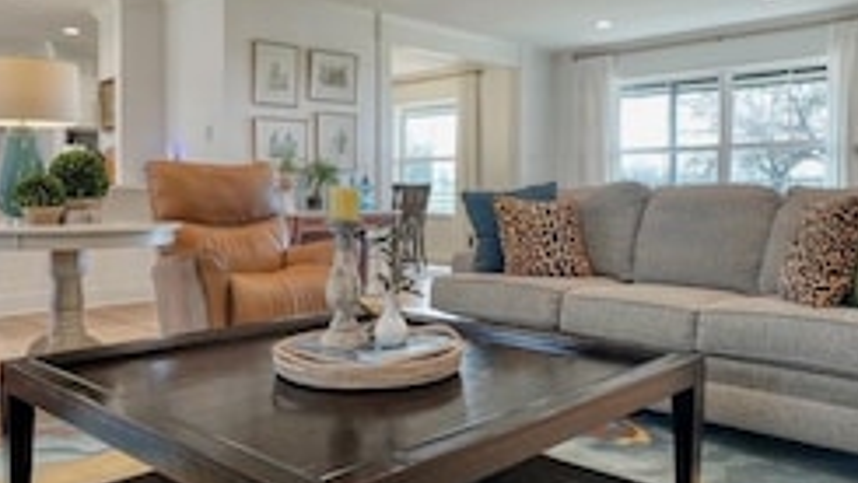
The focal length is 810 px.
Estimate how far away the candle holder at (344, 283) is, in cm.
191.2
